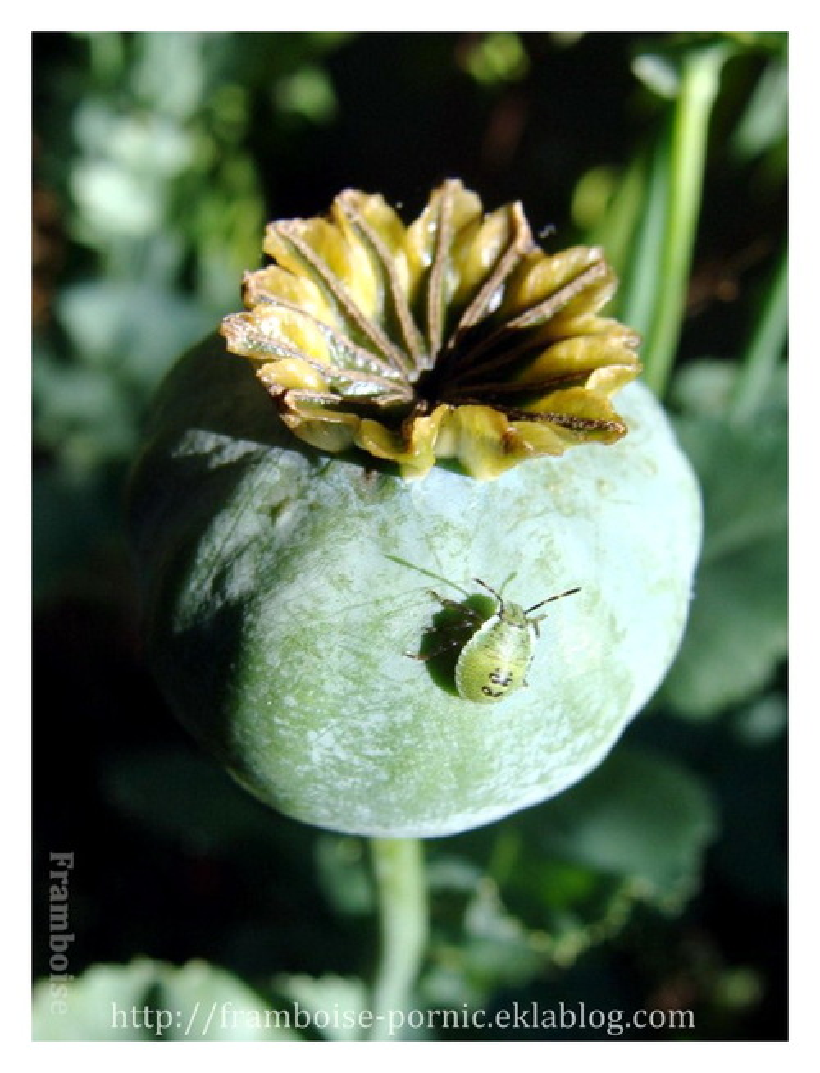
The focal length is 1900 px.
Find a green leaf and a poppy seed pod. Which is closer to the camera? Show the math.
Green leaf: pixel (737, 565), depth ≈ 23.6 cm
Poppy seed pod: pixel (400, 560), depth ≈ 15.8 cm
Compare the depths: 15.8 < 23.6
Closer: poppy seed pod
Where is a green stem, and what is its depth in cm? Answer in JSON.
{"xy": [681, 207], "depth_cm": 21.3}
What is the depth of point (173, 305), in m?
0.286
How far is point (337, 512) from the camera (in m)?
0.159
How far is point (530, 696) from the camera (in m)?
0.163
